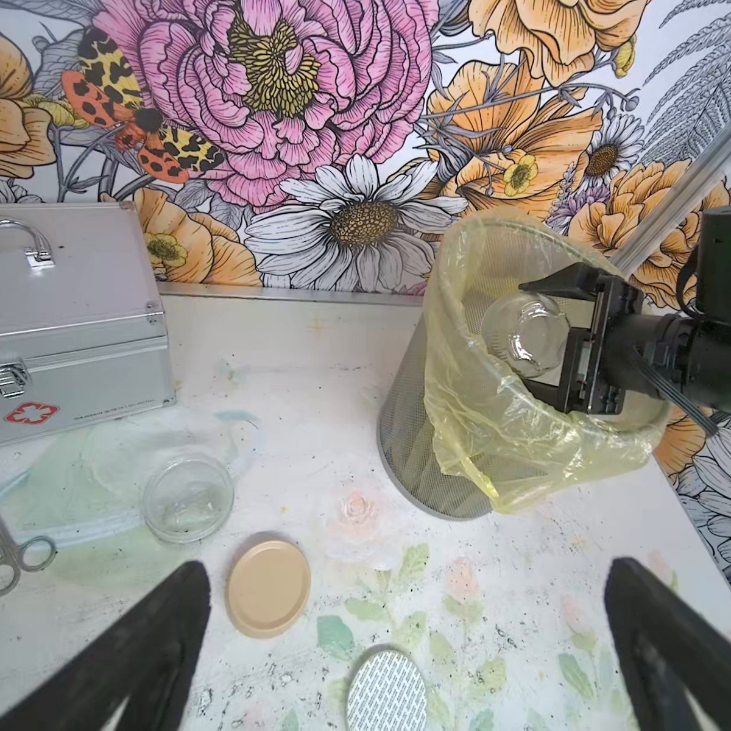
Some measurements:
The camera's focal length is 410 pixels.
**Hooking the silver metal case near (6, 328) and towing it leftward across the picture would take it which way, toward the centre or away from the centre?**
Away from the centre.

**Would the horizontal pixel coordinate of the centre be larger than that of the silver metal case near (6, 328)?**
Yes.

